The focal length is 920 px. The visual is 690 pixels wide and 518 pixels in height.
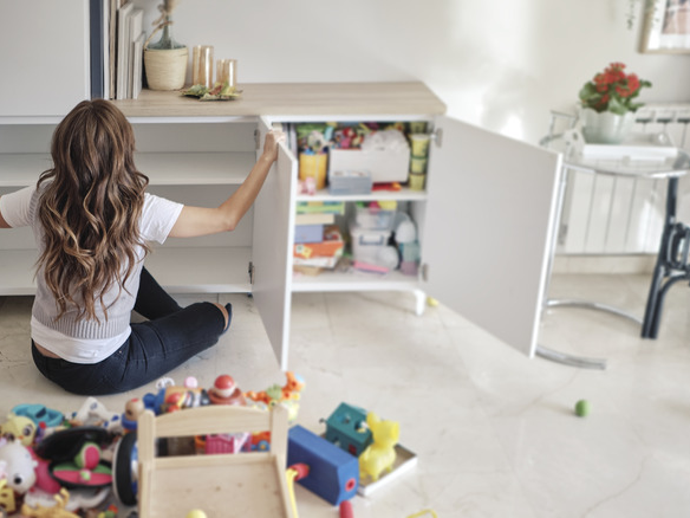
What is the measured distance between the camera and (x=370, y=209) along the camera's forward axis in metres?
3.02

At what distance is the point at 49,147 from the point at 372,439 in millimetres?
1537

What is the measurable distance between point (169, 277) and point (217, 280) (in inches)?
6.1

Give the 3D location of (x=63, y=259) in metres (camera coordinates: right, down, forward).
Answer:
(-0.67, 0.00, 2.15)

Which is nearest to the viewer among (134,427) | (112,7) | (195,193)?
(134,427)

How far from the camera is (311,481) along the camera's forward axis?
2081 millimetres

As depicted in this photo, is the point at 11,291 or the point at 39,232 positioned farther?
the point at 11,291

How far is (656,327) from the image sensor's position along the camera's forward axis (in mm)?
3003

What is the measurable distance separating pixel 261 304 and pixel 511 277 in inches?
28.7

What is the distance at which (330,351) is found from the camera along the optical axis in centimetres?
279

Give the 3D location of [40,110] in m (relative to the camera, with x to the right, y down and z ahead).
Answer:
(-0.86, -0.42, 2.59)

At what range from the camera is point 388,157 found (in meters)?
2.91

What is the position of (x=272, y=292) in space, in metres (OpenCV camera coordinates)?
(-0.20, 0.09, 2.52)

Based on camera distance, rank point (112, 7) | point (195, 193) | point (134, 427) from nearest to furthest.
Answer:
point (134, 427) → point (112, 7) → point (195, 193)

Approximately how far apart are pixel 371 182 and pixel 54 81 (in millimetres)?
990

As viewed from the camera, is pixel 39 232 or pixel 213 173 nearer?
pixel 39 232

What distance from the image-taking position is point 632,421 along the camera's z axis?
8.19 ft

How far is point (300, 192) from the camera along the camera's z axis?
9.53 ft

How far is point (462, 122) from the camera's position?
267cm

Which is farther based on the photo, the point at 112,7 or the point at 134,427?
the point at 112,7

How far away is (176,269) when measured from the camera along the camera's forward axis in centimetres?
298

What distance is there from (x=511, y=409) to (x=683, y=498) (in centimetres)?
51

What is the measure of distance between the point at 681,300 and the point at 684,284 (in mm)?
177
